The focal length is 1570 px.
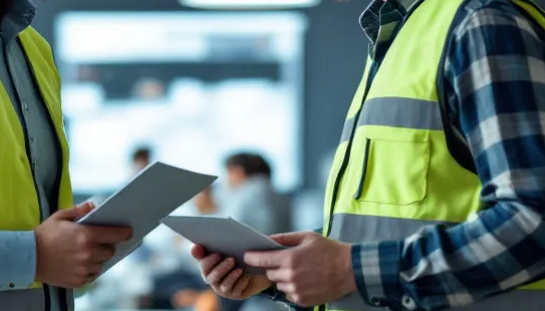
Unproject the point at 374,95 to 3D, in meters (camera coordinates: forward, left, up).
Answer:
(2.45, -0.16, 0.09)

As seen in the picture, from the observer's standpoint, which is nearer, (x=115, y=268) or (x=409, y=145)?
(x=409, y=145)

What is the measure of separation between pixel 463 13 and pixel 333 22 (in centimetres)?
1139

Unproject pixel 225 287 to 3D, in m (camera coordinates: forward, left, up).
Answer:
(2.50, 0.08, -0.21)

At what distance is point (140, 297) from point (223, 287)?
613 centimetres

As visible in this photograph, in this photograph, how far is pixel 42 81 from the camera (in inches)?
107

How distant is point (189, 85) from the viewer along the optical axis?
1351cm

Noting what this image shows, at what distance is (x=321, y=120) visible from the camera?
45.0 ft

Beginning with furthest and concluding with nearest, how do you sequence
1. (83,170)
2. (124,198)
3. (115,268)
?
(83,170), (115,268), (124,198)

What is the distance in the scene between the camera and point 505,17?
2317mm

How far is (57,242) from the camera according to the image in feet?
7.30

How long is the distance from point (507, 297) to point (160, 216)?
52 cm

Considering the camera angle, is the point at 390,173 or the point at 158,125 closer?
the point at 390,173

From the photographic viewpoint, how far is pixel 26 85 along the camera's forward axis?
2653 mm

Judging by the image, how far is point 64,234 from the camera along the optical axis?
2223 mm

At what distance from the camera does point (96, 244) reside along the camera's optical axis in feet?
7.39

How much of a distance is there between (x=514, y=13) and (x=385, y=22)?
0.98 ft

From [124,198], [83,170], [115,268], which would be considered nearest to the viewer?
[124,198]

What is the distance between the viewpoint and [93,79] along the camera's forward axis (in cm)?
1345

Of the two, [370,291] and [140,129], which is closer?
[370,291]

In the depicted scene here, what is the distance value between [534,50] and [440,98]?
0.51 ft

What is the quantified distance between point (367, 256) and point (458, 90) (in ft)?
0.90

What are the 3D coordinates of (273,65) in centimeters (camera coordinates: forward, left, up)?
(1364, -1, 78)
